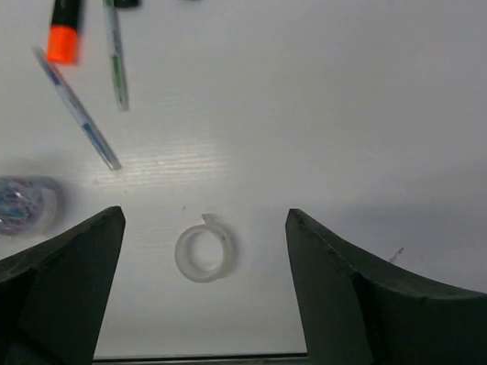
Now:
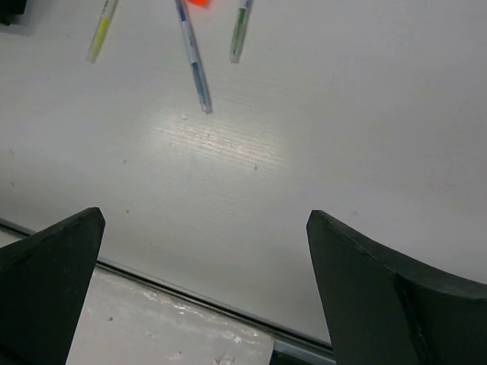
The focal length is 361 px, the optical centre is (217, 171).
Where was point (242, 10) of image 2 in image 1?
[114, 58]
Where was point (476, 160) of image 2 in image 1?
[379, 128]
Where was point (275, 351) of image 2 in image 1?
out of view
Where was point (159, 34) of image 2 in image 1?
[38, 106]
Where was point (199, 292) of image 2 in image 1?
[175, 351]
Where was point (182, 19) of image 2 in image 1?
[57, 84]
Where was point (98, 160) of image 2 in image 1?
hidden
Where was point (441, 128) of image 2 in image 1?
[339, 109]
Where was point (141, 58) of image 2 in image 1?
[28, 136]
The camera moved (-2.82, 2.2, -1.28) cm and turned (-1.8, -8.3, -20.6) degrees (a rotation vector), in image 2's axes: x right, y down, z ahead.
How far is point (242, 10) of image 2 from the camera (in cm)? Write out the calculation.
Match in image 1: (114, 58)
Lens distortion: small
Corrected for the turn = (114, 58) rotated by (1.8, 8.3, 20.6) degrees = (214, 29)
Parallax in x = 214 − 242 = -28 px
Pixels from centre = 214 − 217 = -3 px
Depth = (focal length × move right − pixels from centre × move ahead) / parallax = (361 × (-2.82) − (-3) × (-1.28)) / (-28) = (-1018.02 − 3.84) / (-28) = -1021.86 / (-28) = 36.5 cm
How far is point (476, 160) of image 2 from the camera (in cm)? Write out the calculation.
Match in image 1: (379, 128)
Lens distortion: small
Corrected for the turn = (379, 128) rotated by (1.8, 8.3, 20.6) degrees = (454, 187)
Parallax in y = 187 − 160 = 27 px
Pixels from centre = 187 − 171 = 16 px
Depth = (focal length × move down − pixels from centre × move ahead) / parallax = (361 × 2.2 − 16 × (-1.28)) / 27 = (794.2 − (-20.48)) / 27 = 814.68 / 27 = 30.2 cm
